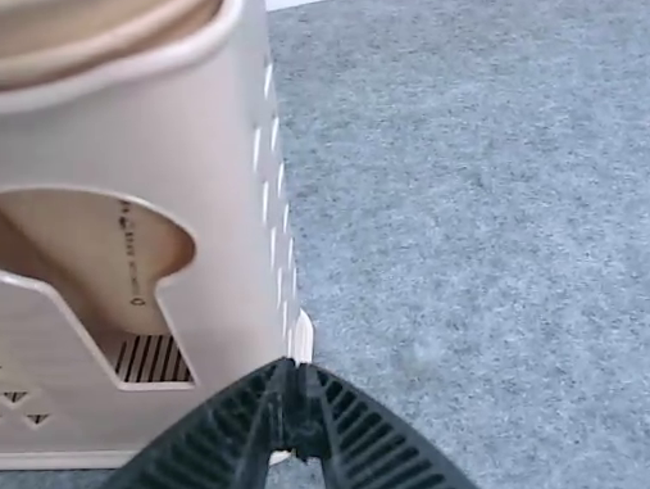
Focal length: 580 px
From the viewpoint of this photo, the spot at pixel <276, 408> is 11cm away.
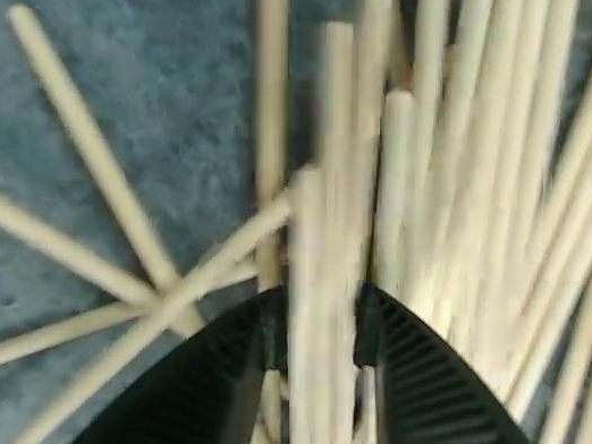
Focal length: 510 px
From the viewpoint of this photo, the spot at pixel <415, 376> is 9cm away.
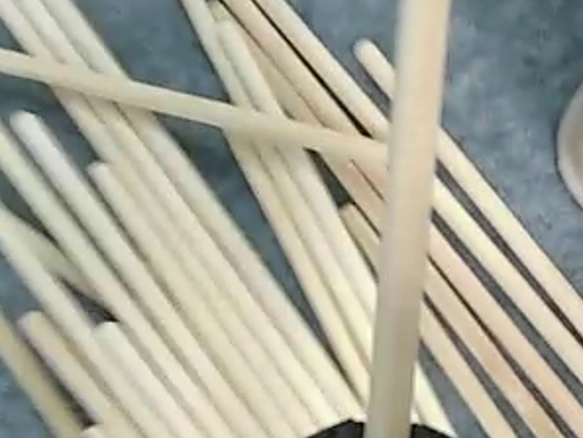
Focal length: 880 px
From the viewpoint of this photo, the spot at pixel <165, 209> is 22cm away.
